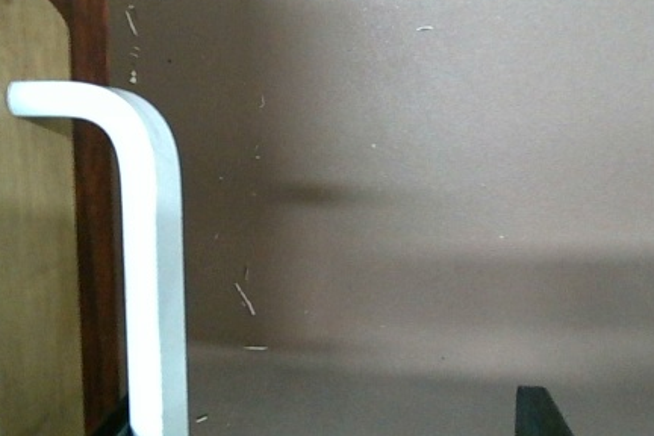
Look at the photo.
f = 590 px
[INFO] up-down alignment to the white handle located at (140, 133), tool frame: 2.9 in up
[INFO] the white handle located at (140, 133) left/right from fingers: 1.5 in left
